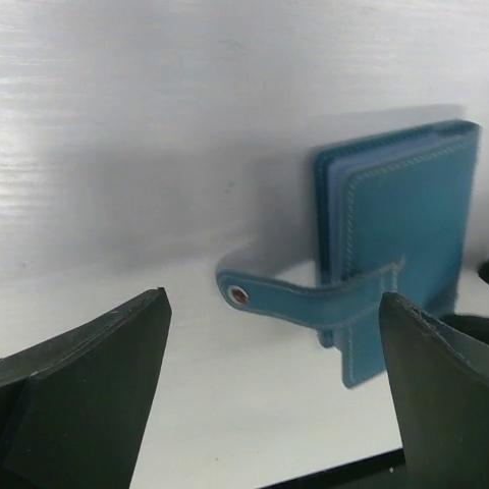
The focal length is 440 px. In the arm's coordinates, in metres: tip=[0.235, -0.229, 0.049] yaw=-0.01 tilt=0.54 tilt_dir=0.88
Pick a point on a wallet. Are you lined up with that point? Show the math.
Wallet: pixel (406, 218)
Spot straight below the gripper: (244, 245)
Error right in the picture ≈ 0.060 m
Error up in the picture ≈ 0.014 m
Picture right, in the arm's axes = (cos(yaw), sin(yaw)) = (cos(-0.01), sin(-0.01)) = (1.000, -0.010)
Picture up, in the arm's axes = (-sin(yaw), cos(yaw)) = (0.010, 1.000)
Move = error right × picture right + error up × picture up = 0.060 × (1.000, -0.010) + 0.014 × (0.010, 1.000) = (0.060, 0.013) m
New position = tip + move = (0.235, -0.229) + (0.060, 0.013) = (0.295, -0.216) m
Length of the move = √(0.060² + 0.013²) = 0.061 m
Lined up (within 0.02 m)? 0.061 ≥ 0.02, so no
